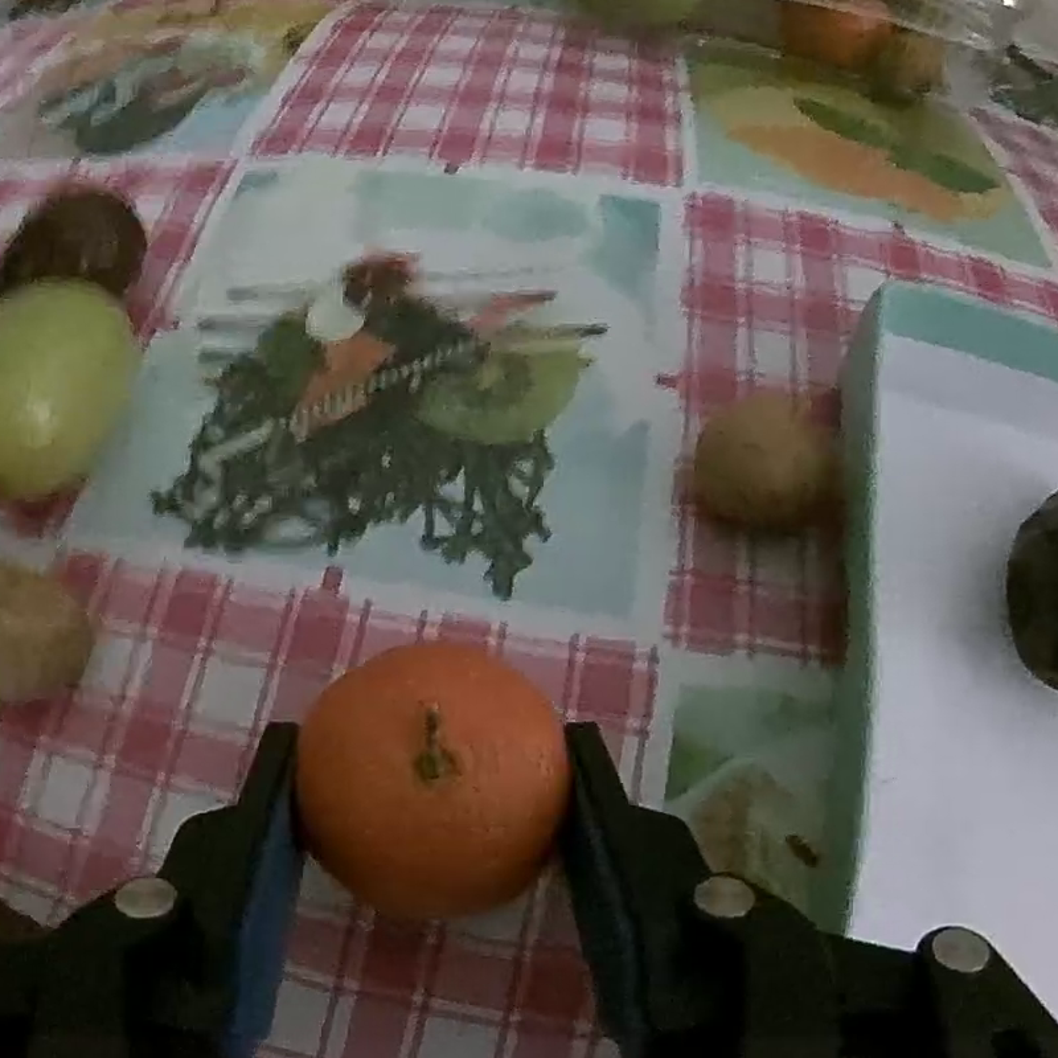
Which direction, right or left, would a robot push the orange fruit at <430, 761> to get it to the green fruit at <41, 372>?
Left
The green fruit at <41, 372> doesn't move, so does the orange fruit at <430, 761> have to travel farther from the camera or closer to the camera to get to it?
Farther
Which way in the image, up or down, should the robot move the green fruit at <41, 372> to put it at the orange fruit at <430, 761>?
Down
In this gripper camera view, is the orange fruit at <430, 761> too wide to fit between fingers that open to 6 centimetres?
No
